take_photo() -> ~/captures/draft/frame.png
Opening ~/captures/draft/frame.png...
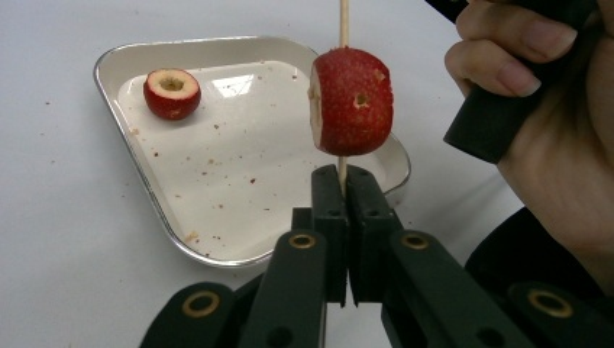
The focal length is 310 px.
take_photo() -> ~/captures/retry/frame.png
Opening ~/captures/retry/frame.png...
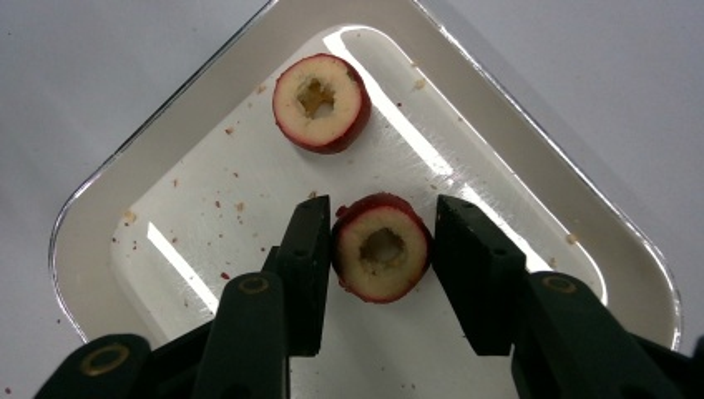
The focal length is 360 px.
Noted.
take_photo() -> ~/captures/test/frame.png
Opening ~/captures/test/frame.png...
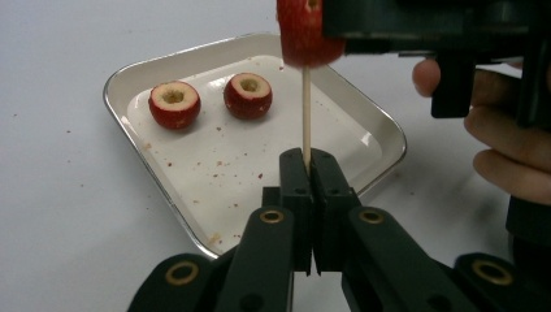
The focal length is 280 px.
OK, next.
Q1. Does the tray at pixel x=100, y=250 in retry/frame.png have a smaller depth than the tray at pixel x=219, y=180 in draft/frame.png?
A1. Yes.

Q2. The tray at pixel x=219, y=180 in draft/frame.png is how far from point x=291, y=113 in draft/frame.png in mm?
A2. 76

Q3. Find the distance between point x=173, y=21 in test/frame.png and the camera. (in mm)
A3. 248

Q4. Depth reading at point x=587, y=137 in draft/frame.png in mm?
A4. 109

